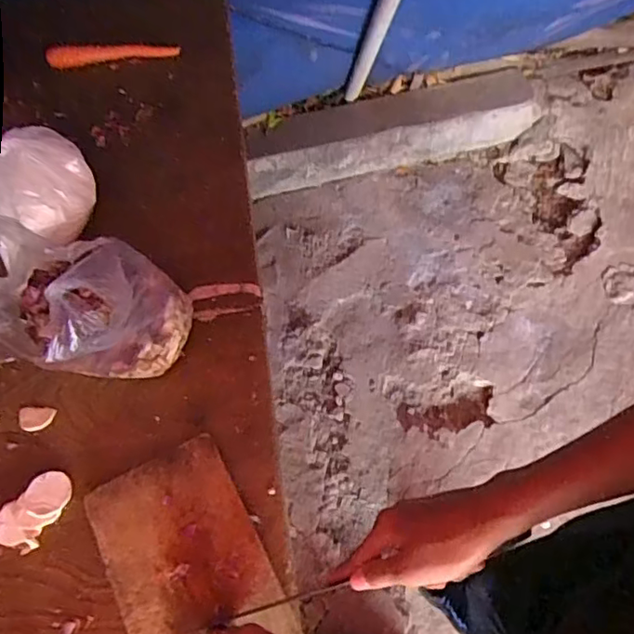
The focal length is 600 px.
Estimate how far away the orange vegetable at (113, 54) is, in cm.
86.4
